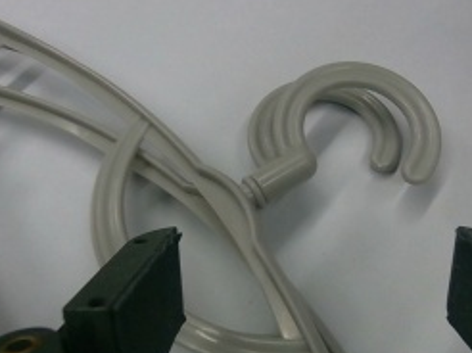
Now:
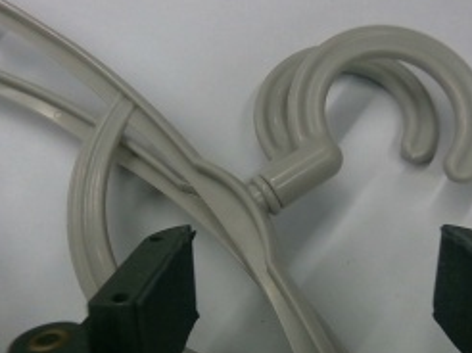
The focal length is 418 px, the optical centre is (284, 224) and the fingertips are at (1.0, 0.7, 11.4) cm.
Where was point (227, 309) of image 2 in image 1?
[222, 292]
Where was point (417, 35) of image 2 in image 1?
[377, 68]
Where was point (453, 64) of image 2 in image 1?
[407, 90]
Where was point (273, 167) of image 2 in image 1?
[260, 170]
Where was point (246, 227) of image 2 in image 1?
[238, 218]
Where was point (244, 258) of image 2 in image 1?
[238, 246]
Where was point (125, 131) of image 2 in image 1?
[141, 145]
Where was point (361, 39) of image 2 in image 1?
[331, 72]
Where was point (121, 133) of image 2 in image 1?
[138, 146]
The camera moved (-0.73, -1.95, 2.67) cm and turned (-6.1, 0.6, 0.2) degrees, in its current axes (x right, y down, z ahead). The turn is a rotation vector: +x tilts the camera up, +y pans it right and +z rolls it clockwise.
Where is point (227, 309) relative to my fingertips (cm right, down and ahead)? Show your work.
In image 1: (222, 292)
Lens distortion: small
Corrected for the turn = (222, 292) rotated by (6.1, -0.6, -0.2) degrees = (218, 247)
Shift in y = 247 - 309 = -62 px
Pixels from centre = 247 - 224 = 23 px
Depth = (focal length * move down - pixels from centre * move ahead) / shift = (418 * (-1.95) - 23 * 2.67) / (-62) = (-815.1 - 61.41) / (-62) = -876.51 / (-62) = 14.1 cm
Right of the camera = (x - centre x) * depth / focal length = (227 - 284) * 14.1 / 418 = -1.9 cm
Down from the camera = (y - centre y) * depth / focal length = (309 - 224) * 14.1 / 418 = 2.9 cm
Offset = (right, down, depth) - fingertips = (-1.9, 2.9, 14.1) - (1.0, 0.7, 11.4) = (-2.9, 2.2, 2.7) cm
Between the fingers? no
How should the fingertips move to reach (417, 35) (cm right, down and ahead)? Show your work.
In image 1: (377, 68)
Lens distortion: small
Corrected for the turn = (377, 68) rotated by (6.1, -0.6, -0.2) degrees = (376, 15)
Shift in x = 376 - 417 = -41 px
Pixels from centre = 376 - 284 = 92 px
Depth = (focal length * move right - pixels from centre * move ahead) / shift = (418 * (-0.73) - 92 * 2.67) / (-41) = (-305.14 - 245.64) / (-41) = -550.78 / (-41) = 13.4 cm
Right of the camera = (x - centre x) * depth / focal length = (417 - 284) * 13.4 / 418 = 4.3 cm
Down from the camera = (y - centre y) * depth / focal length = (35 - 224) * 13.4 / 418 = -6.1 cm
Offset = (right, down, depth) - fingertips = (4.3, -6.1, 13.4) - (1.0, 0.7, 11.4) = (3.3, -6.8, 2.0) cm
Between the fingers? no
